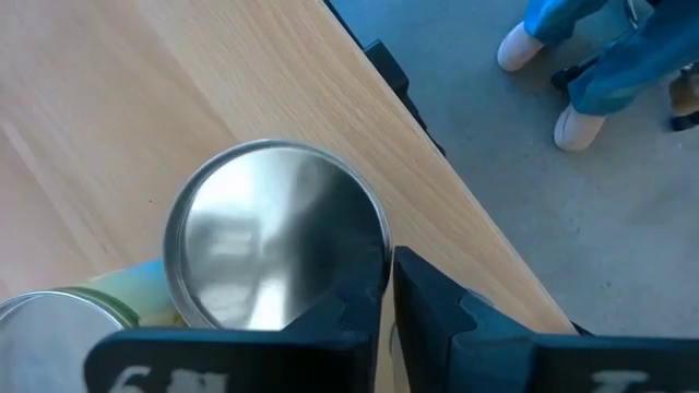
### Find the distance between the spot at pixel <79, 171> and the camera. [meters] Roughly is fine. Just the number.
0.21

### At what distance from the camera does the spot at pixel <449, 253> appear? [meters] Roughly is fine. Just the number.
0.20

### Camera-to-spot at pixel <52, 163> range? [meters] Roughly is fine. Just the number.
0.21

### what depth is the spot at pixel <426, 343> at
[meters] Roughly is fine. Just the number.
0.07

